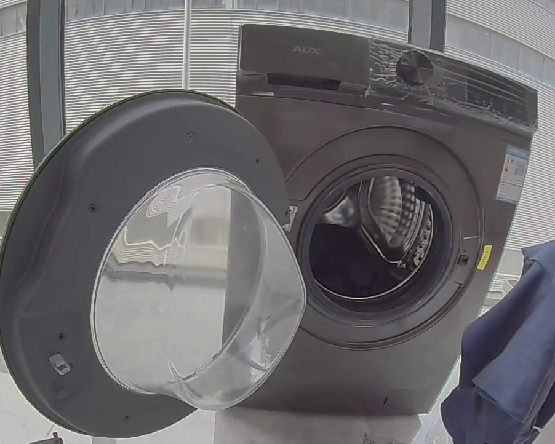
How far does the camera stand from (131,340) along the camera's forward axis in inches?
11.68

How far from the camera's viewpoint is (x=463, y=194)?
60.6cm

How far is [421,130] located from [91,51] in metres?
1.260

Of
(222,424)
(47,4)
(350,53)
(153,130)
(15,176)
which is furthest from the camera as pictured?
(15,176)

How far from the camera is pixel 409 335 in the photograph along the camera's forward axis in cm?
68.1

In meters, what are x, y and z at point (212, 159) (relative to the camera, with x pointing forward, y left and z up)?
(0.358, 0.071, 0.072)

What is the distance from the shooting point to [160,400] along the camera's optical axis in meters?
0.358

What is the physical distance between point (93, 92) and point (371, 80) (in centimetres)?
115.2

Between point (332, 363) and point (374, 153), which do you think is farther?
point (332, 363)

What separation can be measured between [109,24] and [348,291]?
1322 millimetres

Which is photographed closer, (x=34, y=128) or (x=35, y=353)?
(x=35, y=353)

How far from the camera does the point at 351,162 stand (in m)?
0.579

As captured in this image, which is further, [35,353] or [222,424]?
[222,424]

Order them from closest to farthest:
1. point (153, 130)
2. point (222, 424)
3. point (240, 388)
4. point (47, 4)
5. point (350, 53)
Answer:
1. point (153, 130)
2. point (240, 388)
3. point (350, 53)
4. point (222, 424)
5. point (47, 4)

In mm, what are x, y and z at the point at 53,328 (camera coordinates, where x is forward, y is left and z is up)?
(222, 193, -88)

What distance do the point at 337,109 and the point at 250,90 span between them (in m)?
0.146

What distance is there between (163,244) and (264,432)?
0.604 m

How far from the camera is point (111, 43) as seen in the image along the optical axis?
112.5cm

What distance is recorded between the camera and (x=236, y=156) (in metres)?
0.392

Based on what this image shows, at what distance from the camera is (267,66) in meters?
0.506

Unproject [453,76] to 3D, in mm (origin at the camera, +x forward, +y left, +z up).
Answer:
(535, -318, 263)

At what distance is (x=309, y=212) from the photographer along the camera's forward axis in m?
0.592

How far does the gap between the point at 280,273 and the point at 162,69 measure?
110.7 cm
